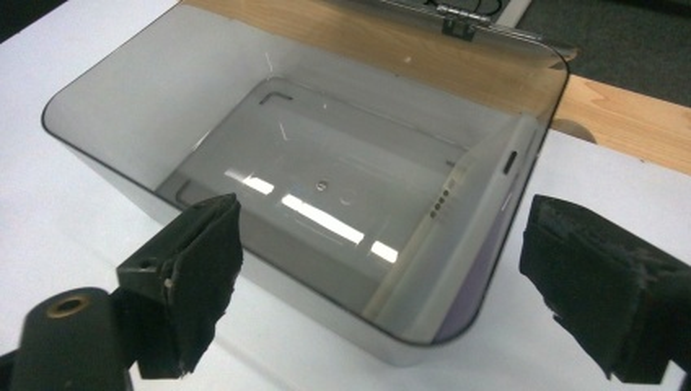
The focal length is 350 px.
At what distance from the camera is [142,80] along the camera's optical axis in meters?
0.221

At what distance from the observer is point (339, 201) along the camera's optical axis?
25.5 centimetres

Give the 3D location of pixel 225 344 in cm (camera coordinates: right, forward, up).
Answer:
(-7.1, 21.1, -8.9)

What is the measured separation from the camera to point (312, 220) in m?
0.249

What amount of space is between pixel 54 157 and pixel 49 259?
9.7 cm

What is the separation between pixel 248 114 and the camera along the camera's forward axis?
30.2cm

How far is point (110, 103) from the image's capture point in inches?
8.24

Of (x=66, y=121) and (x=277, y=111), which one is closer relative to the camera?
(x=66, y=121)

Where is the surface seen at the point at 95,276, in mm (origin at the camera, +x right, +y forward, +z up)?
(-168, 238, -54)

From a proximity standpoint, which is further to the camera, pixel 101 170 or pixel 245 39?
pixel 245 39

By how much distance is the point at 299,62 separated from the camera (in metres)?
0.324

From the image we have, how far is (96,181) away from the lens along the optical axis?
0.909ft

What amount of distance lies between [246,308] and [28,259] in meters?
0.165

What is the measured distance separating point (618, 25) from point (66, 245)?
5.767 feet

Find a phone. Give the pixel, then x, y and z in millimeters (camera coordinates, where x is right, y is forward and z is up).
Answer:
(455,237), at (75, 238, -28)

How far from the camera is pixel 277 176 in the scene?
26.9 cm

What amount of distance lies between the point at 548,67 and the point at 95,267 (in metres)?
0.306

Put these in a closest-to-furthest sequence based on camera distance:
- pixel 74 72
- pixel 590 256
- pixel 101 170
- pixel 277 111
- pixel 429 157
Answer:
pixel 590 256, pixel 101 170, pixel 429 157, pixel 277 111, pixel 74 72
